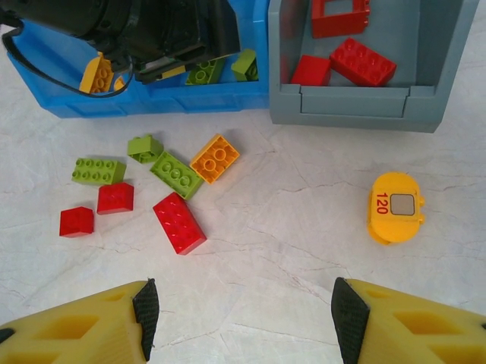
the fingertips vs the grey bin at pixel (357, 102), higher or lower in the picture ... Lower.
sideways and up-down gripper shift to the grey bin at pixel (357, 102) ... 4.1 in right / 0.7 in up.
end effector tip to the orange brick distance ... 9.6 in.
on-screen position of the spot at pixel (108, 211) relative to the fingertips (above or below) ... Above.
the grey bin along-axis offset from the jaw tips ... 8.1 in.
